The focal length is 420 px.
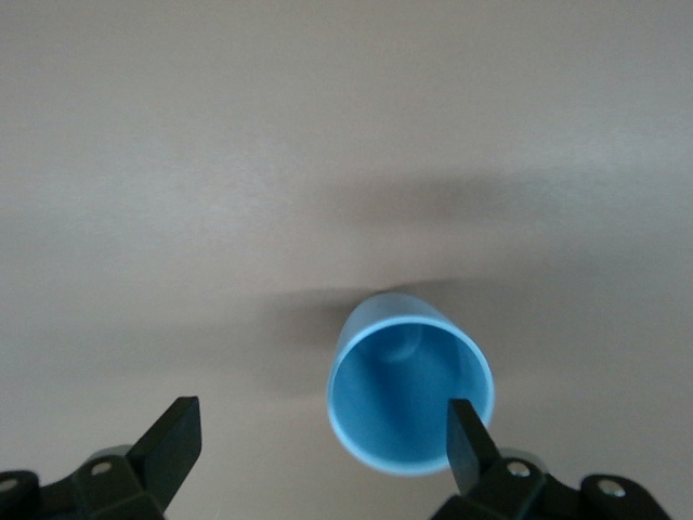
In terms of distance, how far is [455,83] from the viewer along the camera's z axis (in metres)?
0.27

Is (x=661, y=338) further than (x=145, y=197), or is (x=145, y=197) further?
(x=661, y=338)

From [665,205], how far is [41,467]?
471mm

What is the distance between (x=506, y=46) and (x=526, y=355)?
0.20 metres

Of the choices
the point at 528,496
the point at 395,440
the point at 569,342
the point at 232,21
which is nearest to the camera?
the point at 528,496

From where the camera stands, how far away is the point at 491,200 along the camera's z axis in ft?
0.91

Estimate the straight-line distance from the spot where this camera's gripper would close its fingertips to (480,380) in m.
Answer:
0.09

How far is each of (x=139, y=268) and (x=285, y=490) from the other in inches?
7.45

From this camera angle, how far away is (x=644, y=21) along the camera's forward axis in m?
0.26

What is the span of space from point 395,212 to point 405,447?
0.14m

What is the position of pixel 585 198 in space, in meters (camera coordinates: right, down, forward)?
(0.157, -0.044, 0.277)

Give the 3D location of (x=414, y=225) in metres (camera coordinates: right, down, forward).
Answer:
(0.042, -0.026, 0.278)

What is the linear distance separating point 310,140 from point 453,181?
0.316 ft

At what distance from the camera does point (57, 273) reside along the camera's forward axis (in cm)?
27.8

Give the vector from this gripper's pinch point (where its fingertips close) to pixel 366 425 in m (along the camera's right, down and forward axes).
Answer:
(0.019, 0.020, 0.051)

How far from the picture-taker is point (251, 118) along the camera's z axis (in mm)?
266

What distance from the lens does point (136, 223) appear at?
0.27 meters

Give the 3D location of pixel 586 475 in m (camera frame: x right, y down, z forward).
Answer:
(0.175, 0.155, 0.307)

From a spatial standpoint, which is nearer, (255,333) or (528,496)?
(528,496)

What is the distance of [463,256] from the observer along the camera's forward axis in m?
0.28

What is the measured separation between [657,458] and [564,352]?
11.2 centimetres

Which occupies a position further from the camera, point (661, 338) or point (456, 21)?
point (661, 338)

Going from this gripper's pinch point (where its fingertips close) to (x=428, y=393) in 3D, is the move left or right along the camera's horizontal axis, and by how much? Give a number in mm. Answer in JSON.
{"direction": "right", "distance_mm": 56}

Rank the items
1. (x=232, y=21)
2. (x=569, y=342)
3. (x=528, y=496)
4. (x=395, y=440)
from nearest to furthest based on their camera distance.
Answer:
(x=528, y=496), (x=395, y=440), (x=232, y=21), (x=569, y=342)

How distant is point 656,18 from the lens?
0.26 m

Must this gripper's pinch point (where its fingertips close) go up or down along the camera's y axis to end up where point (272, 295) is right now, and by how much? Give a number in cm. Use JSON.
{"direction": "up", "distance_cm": 4.2}

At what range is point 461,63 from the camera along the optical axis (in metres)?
0.26
